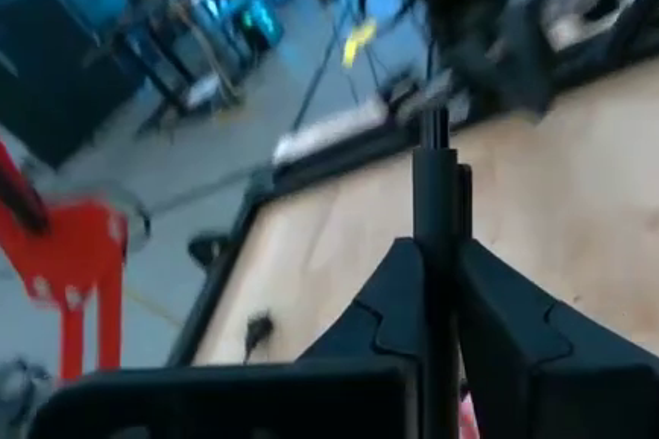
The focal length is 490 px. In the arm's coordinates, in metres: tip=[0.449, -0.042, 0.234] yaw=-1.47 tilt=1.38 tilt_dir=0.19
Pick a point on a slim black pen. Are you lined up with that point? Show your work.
Slim black pen: pixel (433, 196)
Spot straight below the gripper: (437, 256)
Gap right in the image ≈ 0.005 m
Gap up in the image ≈ 0.001 m
Image right, in the arm's axes = (cos(yaw), sin(yaw)) = (cos(-1.47), sin(-1.47)) = (0.101, -0.995)
Image up, in the arm's axes = (-sin(yaw), cos(yaw)) = (0.995, 0.101)
Move = gap right · image right + gap up · image up = 0.005 · (0.101, -0.995) + 0.001 · (0.995, 0.101) = (0.002, -0.005) m
New position = tip + move = (0.449, -0.042) + (0.002, -0.005) = (0.451, -0.047) m
Length of the move = √(0.002² + (-0.005)²) = 0.005 m
Lined up (within 0.02 m)? 0.005 < 0.02, so yes
